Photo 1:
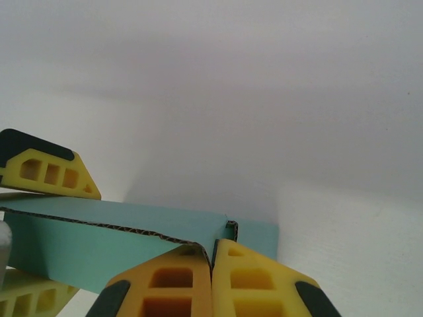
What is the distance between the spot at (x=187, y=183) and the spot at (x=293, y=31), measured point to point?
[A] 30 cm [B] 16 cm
[B]
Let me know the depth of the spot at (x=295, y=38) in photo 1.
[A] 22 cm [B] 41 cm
[A]
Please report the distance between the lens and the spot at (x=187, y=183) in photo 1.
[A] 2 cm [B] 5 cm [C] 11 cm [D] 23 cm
[D]
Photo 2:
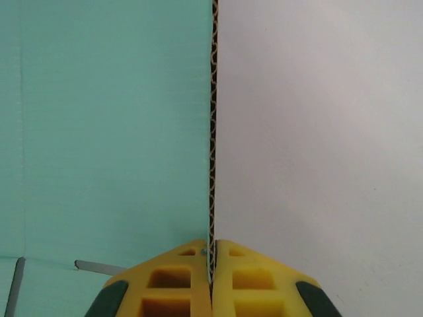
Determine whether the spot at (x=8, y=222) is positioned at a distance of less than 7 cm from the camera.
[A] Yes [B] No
[B]
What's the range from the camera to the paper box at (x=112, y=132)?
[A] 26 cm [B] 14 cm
[B]
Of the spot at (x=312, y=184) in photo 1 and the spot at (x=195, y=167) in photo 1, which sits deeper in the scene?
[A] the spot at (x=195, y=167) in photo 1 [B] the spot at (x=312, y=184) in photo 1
[A]
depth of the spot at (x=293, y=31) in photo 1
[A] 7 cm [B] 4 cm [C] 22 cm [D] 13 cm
[C]
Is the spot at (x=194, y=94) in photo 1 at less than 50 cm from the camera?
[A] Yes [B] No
[A]
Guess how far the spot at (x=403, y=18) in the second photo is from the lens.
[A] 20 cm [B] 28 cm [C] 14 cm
[B]
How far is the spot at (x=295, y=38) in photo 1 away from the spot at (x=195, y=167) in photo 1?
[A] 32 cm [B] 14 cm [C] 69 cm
[B]
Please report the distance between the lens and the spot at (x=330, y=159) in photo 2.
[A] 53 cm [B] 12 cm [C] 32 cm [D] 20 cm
[D]
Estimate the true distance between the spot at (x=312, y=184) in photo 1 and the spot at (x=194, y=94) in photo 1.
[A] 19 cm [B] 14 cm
[B]
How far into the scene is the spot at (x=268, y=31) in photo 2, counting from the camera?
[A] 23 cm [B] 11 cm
[A]
